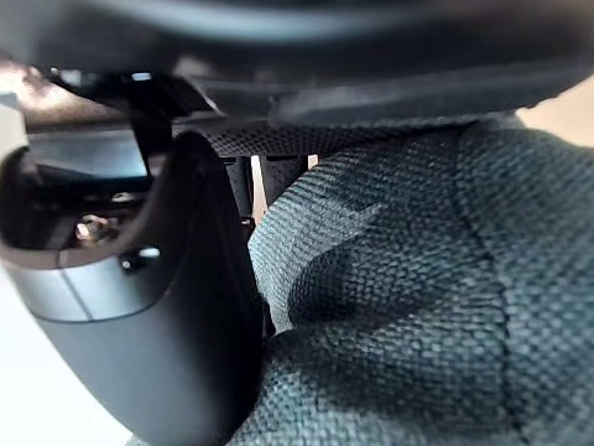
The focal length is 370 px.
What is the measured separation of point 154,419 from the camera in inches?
2.42

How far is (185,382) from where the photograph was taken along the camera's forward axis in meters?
0.06

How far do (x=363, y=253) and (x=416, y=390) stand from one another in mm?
25

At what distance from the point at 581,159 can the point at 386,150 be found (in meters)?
0.03

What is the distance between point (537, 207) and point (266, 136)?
0.05m

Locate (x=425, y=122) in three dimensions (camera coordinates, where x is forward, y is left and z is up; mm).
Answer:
(70, -23, 18)

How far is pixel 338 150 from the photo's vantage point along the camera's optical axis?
84mm

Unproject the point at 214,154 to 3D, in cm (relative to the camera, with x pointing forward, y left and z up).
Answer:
(6.5, 1.4, 1.2)

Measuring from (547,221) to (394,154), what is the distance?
29mm

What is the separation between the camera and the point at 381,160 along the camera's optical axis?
75 mm

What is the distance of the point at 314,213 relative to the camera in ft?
0.27

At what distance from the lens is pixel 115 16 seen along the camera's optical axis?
1.69 inches

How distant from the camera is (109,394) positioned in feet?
0.20

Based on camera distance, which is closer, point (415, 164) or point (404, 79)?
point (404, 79)

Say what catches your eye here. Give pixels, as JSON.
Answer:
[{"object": "cloth", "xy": [452, 363]}]

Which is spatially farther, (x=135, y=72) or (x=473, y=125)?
(x=473, y=125)

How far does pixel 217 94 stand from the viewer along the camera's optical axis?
2.14 inches
